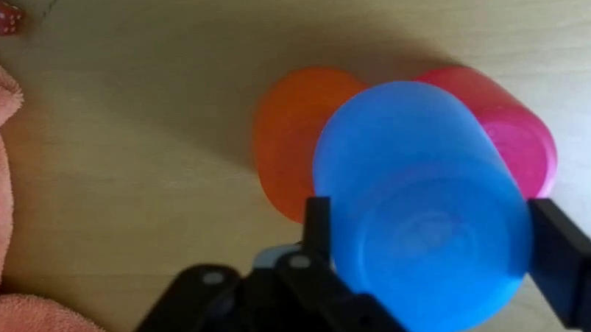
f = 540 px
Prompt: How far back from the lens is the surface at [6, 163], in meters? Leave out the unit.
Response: 0.307

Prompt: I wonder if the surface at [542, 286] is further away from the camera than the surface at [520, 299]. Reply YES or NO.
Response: NO.

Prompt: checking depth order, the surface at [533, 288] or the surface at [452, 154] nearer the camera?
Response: surface at [452, 154]

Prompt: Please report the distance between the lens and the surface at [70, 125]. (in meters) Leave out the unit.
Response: 0.315

